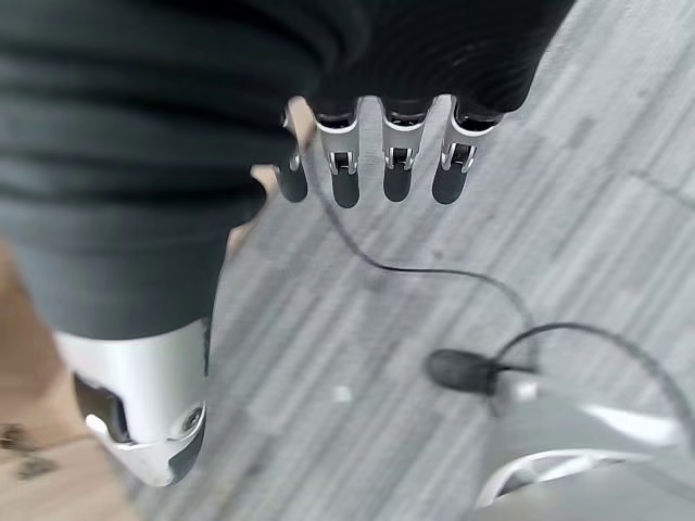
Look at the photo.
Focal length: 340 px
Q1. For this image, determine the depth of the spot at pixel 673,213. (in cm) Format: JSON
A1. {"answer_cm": 54.7}

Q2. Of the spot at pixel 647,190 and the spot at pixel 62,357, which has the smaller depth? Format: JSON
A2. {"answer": "spot at pixel 647,190"}

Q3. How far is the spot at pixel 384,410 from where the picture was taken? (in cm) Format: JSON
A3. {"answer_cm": 59.6}

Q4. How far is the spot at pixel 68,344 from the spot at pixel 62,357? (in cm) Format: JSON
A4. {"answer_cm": 74.2}

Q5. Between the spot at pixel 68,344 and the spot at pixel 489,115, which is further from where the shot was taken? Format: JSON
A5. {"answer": "spot at pixel 489,115"}

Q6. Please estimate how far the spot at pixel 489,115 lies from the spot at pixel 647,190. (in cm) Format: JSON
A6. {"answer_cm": 65.6}

